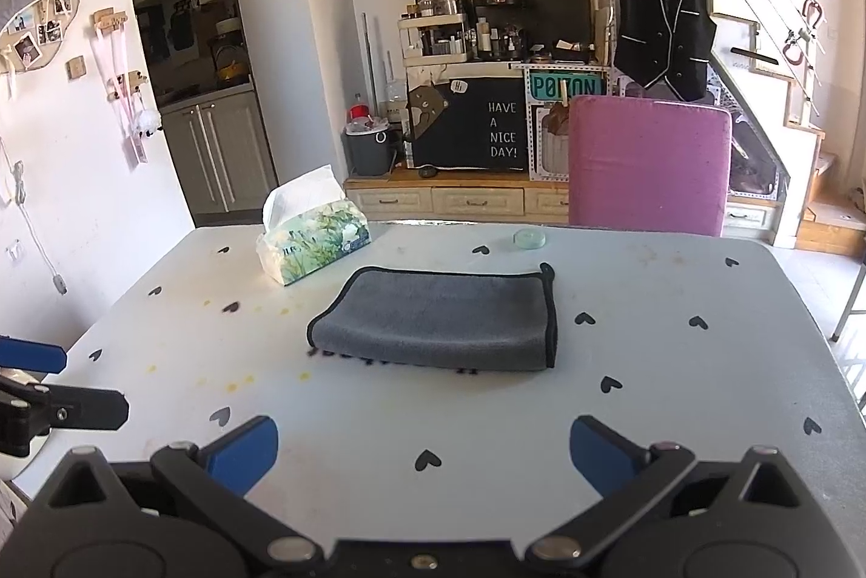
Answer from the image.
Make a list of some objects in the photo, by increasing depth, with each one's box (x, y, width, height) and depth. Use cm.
gray cloth: [307, 264, 250, 107]; 55.9 cm
tissue pack: [257, 199, 114, 86]; 67.7 cm
pink chair: [569, 96, 162, 140]; 169.7 cm
green license plate: [529, 70, 77, 31]; 183.4 cm
black letter board: [409, 77, 119, 94]; 209.0 cm
gray trash bin: [346, 128, 49, 49]; 232.6 cm

